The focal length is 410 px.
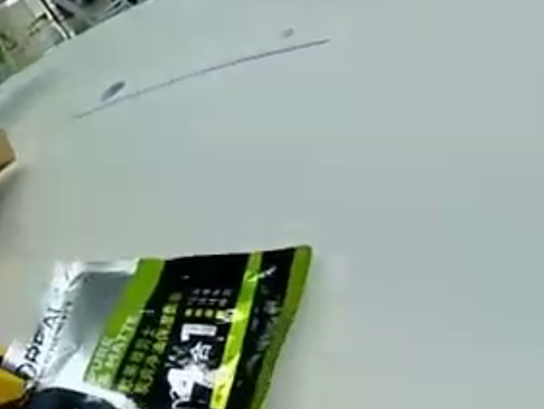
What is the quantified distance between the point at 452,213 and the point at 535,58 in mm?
167

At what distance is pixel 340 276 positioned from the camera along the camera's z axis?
0.161 metres

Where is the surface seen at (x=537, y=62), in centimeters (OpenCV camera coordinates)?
(18.3, -10.6, 22.6)

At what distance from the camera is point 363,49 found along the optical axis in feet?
0.970

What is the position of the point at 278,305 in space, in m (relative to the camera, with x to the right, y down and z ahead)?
(0.003, 0.039, 0.153)

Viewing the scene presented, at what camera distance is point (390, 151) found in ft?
0.669

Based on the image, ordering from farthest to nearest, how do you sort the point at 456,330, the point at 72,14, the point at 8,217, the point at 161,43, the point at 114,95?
the point at 72,14 → the point at 161,43 → the point at 114,95 → the point at 8,217 → the point at 456,330

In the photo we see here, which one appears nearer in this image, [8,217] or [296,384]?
[296,384]

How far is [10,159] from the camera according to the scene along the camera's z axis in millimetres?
375

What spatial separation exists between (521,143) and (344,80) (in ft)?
0.422

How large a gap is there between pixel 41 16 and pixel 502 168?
20.369 feet

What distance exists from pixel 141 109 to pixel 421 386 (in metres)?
0.330

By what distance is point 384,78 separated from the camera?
0.257 m

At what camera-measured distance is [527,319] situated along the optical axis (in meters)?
0.121

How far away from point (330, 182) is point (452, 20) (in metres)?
0.218

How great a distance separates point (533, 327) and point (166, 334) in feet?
0.483

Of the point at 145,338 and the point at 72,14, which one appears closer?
the point at 145,338

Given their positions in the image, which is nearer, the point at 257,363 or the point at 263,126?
the point at 257,363

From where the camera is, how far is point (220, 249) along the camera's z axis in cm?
19.4

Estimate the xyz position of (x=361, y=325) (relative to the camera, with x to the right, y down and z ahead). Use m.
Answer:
(0.034, 0.043, 0.143)

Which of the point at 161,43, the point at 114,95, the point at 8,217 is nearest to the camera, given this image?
the point at 8,217

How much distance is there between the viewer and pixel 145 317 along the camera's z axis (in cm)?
17.3

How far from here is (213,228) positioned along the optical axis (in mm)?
206
